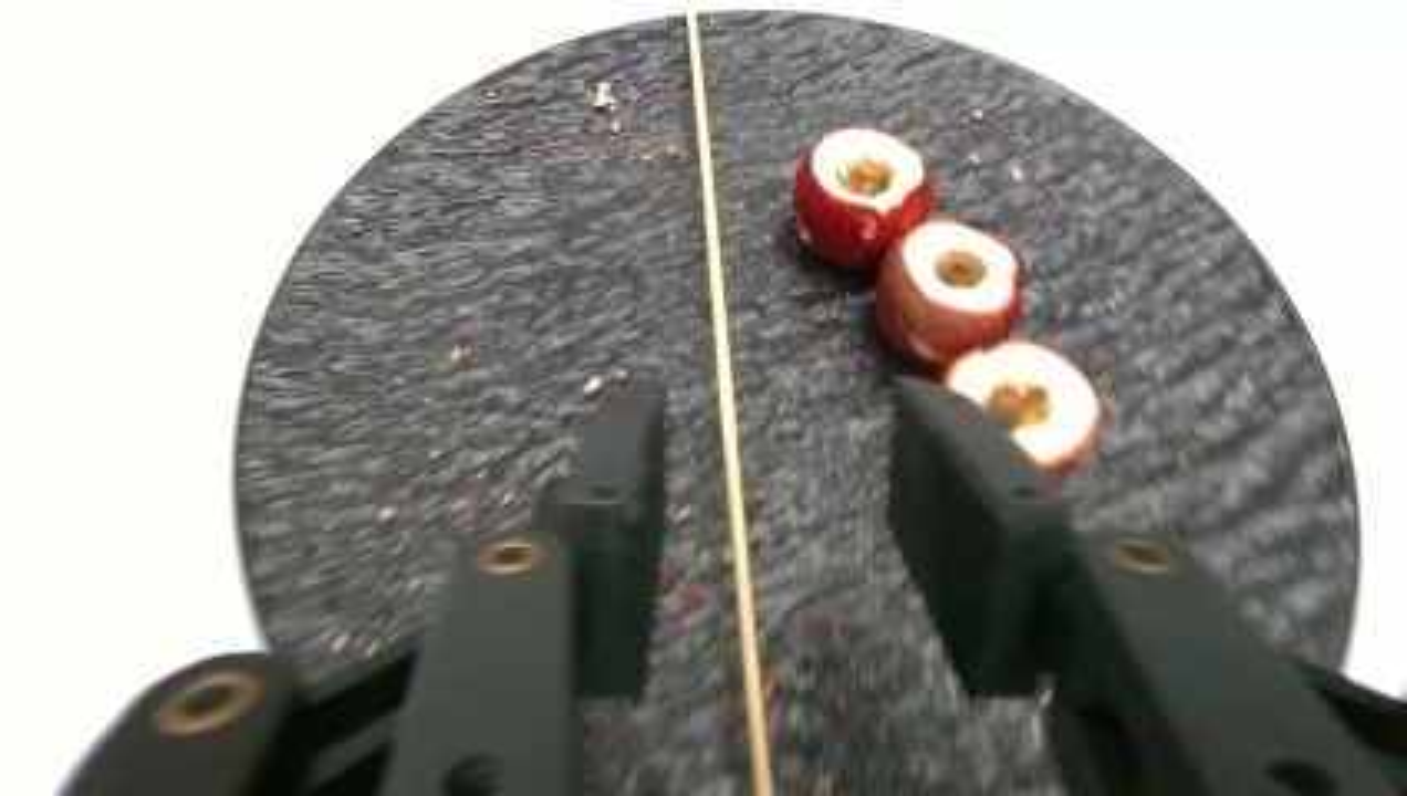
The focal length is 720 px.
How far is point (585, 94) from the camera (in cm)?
17.9
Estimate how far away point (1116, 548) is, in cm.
6.7
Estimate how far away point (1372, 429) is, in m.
0.160
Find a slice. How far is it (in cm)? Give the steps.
Position in the image: (1023, 383)
Endpoints: (978, 348), (1094, 447)
Apparent size = sqrt((1094 - 978)**2 + (447 - 348)**2) = 153 px
Actual size ~ 2.7 cm
Distance from the camera = focal length * actual size / apparent size = 720 * 2.7 / 153 = 12.7 cm
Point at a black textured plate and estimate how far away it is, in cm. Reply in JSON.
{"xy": [496, 280], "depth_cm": 15.7}
